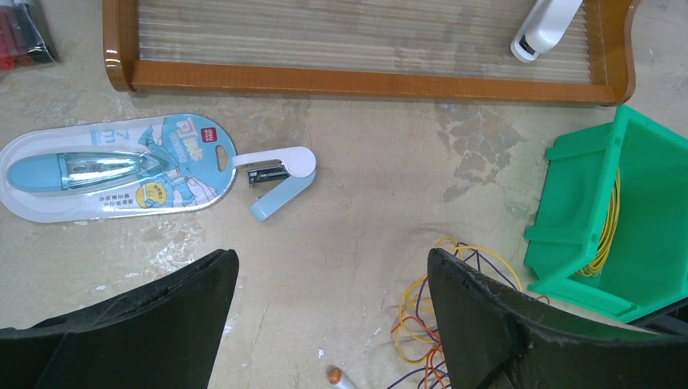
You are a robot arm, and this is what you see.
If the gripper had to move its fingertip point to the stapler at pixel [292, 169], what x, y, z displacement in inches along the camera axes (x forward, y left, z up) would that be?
(5.3, 1.5, 1.9)
